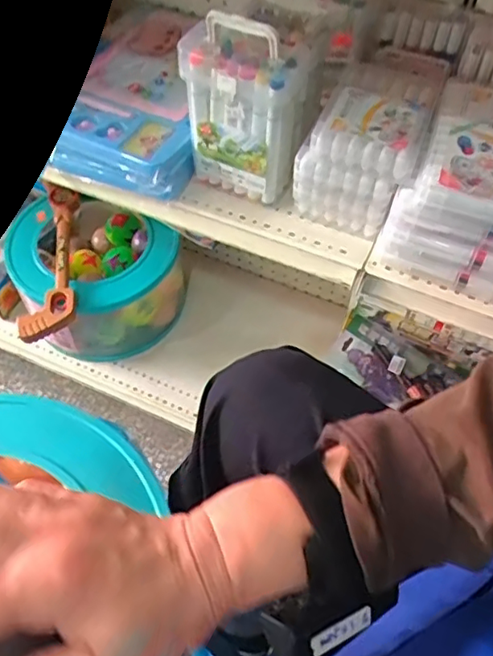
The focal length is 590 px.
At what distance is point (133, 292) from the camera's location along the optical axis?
1.041m

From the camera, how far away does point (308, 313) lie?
1.224m

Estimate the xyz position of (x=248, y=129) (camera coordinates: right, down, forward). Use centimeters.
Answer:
(0.3, -20.9, 62.3)

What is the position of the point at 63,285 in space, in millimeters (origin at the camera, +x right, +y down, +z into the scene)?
(-305, -70, 985)

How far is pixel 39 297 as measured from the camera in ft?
3.331

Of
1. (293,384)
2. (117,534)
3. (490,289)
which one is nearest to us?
(117,534)

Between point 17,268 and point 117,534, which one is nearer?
point 117,534

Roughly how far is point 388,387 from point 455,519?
0.690 metres

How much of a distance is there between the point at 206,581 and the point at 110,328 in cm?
86.8

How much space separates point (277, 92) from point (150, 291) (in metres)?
0.540

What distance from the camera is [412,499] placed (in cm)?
27.5

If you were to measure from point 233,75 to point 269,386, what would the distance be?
0.312 m

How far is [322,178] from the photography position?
0.615 meters

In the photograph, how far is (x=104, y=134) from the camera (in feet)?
2.269

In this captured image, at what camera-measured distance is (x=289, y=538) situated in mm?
269

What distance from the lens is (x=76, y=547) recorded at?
0.247m

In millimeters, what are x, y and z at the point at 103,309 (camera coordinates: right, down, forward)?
(-249, -33, 1031)

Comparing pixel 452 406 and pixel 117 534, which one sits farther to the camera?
pixel 452 406

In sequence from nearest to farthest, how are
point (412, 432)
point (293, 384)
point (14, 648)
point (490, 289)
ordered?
point (14, 648) < point (412, 432) < point (293, 384) < point (490, 289)

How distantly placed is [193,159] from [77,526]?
537mm

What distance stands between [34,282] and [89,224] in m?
0.340

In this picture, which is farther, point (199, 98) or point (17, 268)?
point (17, 268)

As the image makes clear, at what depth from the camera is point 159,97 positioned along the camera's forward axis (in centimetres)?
74.2
